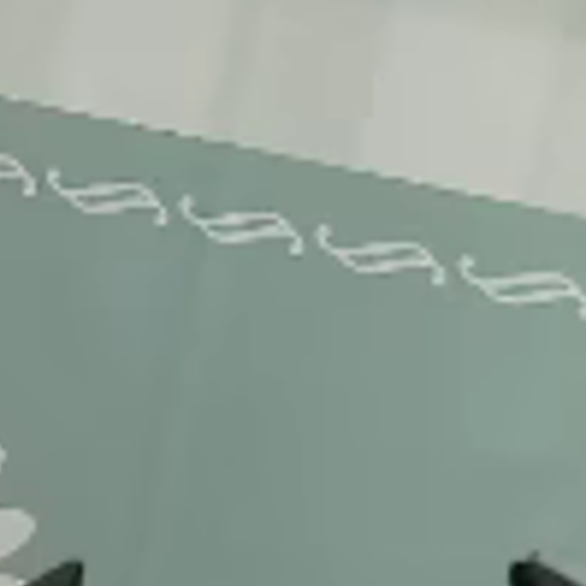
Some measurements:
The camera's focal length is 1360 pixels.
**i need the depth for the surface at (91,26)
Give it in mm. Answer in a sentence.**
The camera is 334 millimetres from the surface at (91,26).

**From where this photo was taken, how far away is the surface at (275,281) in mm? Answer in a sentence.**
It's 326 millimetres away.

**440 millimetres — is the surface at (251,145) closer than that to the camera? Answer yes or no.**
yes

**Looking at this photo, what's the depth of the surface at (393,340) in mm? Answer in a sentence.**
The camera is 321 millimetres from the surface at (393,340).

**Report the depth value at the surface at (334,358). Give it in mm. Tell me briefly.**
323 millimetres.

